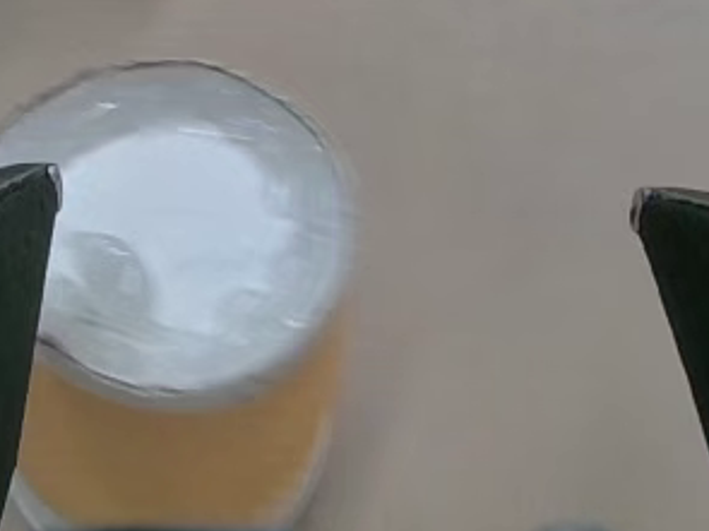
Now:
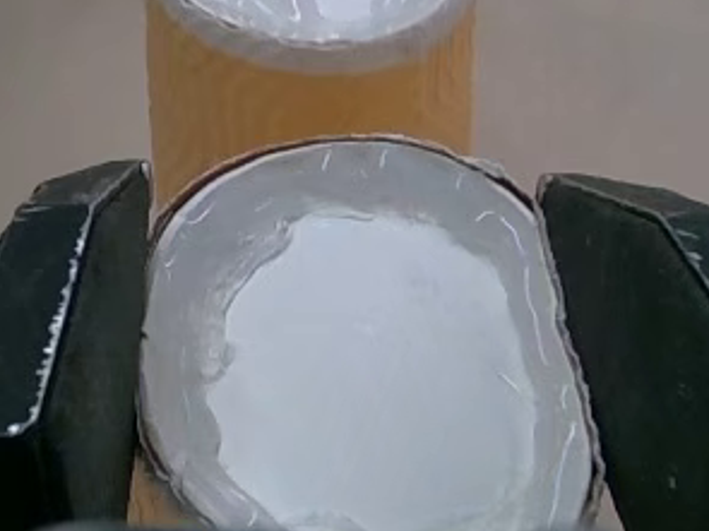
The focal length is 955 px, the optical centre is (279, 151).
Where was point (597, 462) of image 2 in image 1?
on the gripper
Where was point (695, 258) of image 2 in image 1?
on the gripper
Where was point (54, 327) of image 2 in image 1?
on the gripper
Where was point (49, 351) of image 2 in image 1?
on the gripper
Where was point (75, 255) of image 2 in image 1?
on the gripper
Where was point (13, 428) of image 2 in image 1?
on the gripper
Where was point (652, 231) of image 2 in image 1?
on the gripper
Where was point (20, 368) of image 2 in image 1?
on the gripper
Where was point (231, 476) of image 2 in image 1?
out of view
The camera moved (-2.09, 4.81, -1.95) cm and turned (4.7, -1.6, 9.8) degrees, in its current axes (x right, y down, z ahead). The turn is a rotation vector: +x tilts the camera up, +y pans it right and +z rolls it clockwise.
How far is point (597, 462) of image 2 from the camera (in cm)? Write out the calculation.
In image 1: it moves with the camera, so can't triangulate
Estimated depth ≈ 8.6 cm
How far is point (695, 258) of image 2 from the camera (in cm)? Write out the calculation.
In image 1: it moves with the camera, so can't triangulate
Estimated depth ≈ 7.3 cm
